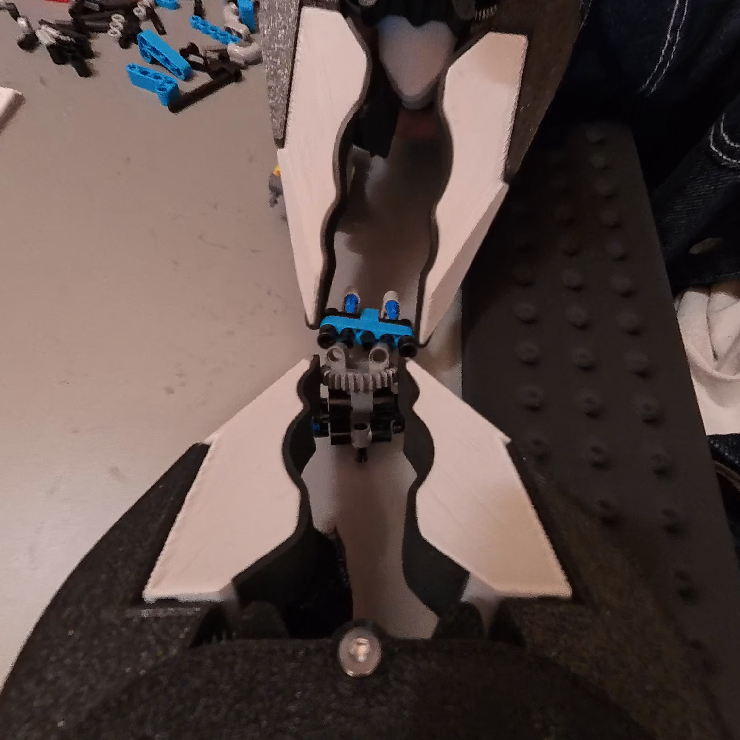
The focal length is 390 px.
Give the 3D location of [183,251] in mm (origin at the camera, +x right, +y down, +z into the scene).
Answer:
(-95, -59, 201)

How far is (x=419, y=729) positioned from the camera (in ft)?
0.14

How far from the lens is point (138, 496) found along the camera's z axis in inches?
5.82

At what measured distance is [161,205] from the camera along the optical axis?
0.695ft

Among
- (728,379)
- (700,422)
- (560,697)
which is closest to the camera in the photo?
(560,697)

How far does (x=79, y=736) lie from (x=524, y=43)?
186mm

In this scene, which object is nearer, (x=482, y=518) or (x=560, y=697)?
(x=560, y=697)

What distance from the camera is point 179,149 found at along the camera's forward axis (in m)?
0.23

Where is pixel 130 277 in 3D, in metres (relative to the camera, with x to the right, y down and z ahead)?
(-0.116, -0.043, 0.190)

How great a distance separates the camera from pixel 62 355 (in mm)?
169

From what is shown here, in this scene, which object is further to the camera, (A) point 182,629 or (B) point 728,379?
(B) point 728,379

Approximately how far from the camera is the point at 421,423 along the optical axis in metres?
0.10

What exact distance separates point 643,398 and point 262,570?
6.71 inches

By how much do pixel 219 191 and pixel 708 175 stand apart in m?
0.25

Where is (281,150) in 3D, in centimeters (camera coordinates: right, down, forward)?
(-3.2, -7.7, 14.5)

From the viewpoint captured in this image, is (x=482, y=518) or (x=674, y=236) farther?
(x=674, y=236)

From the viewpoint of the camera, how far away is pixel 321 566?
0.14 meters

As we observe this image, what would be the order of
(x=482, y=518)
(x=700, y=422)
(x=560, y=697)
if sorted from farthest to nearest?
1. (x=700, y=422)
2. (x=482, y=518)
3. (x=560, y=697)

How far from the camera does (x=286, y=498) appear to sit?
76 millimetres

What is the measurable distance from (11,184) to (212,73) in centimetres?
13.4

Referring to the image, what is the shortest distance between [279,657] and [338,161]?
14.6cm

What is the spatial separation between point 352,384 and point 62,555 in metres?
0.12

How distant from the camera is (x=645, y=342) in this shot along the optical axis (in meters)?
0.18
